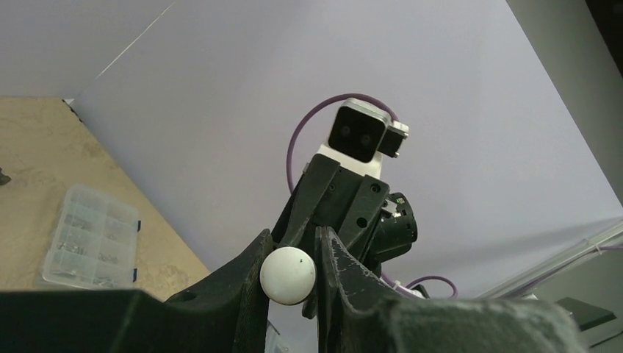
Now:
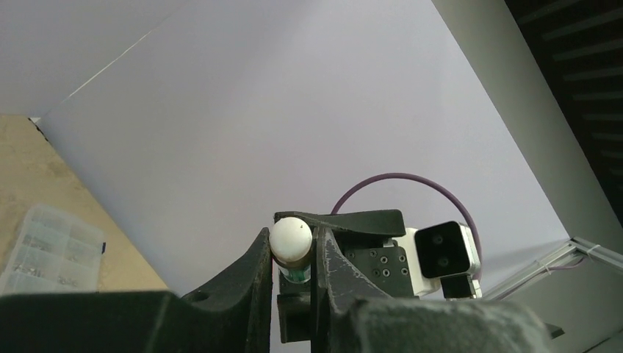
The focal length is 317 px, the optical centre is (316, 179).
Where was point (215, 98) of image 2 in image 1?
[240, 73]
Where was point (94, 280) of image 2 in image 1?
[132, 257]
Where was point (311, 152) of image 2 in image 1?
hidden
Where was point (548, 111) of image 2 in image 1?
[603, 72]
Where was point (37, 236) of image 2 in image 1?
[77, 215]
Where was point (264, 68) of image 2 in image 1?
[289, 37]
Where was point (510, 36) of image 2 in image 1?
out of view
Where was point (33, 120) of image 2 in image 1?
[67, 101]
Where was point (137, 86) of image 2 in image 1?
[161, 63]
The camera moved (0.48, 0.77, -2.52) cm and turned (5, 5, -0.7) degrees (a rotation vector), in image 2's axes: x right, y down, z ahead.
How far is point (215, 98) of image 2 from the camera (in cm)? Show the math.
Match in image 1: (240, 73)
Lens distortion: small
With the camera's turn undone = (240, 73) rotated by (-5, -5, 0.7) degrees = (214, 100)
Disparity in y = 100 − 98 = 2 px, too small to triangulate
Estimated depth ≈ 76.8 cm
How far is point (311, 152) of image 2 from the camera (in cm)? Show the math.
Match in image 1: hidden, so can't triangulate
Estimated depth ≈ 78.2 cm
